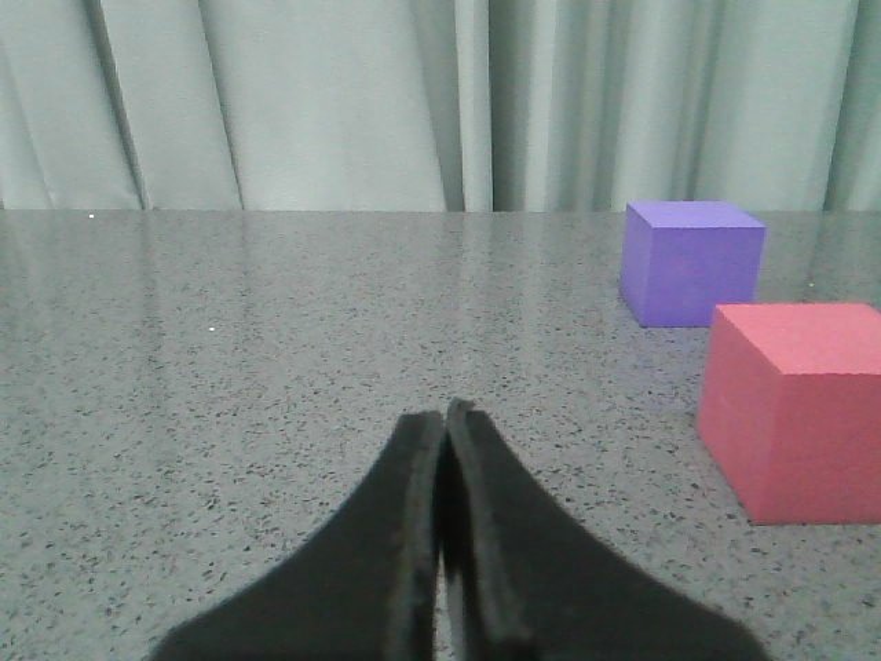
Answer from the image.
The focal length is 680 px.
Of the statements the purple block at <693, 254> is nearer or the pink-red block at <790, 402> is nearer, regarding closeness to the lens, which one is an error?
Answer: the purple block is nearer
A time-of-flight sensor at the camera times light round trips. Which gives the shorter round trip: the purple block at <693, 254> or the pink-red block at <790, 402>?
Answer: the pink-red block
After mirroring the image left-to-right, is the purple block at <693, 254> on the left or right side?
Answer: left
